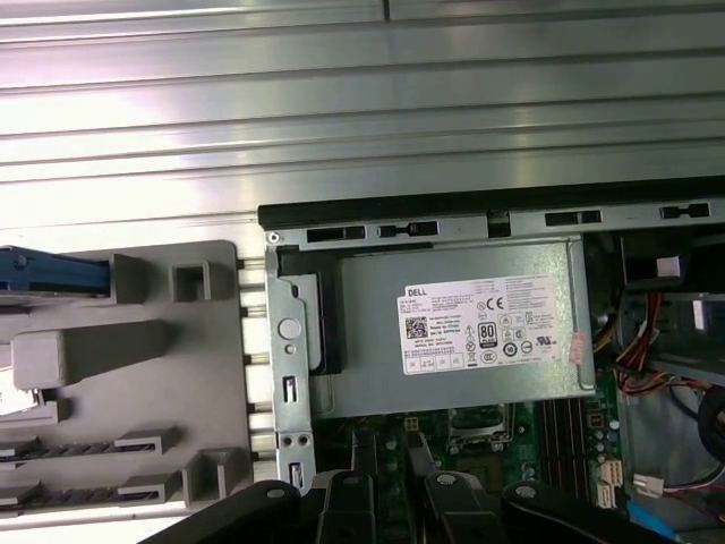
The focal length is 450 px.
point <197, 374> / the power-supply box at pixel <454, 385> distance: 9.2 in
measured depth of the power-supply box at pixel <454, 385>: 8.5 in
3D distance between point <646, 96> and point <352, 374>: 14.5 in
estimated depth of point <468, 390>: 8.5 in
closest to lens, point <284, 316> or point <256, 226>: Point <284, 316>
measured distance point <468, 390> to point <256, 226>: 9.2 in
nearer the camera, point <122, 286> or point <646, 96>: Point <122, 286>
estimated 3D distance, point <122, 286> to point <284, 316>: 7.9 in
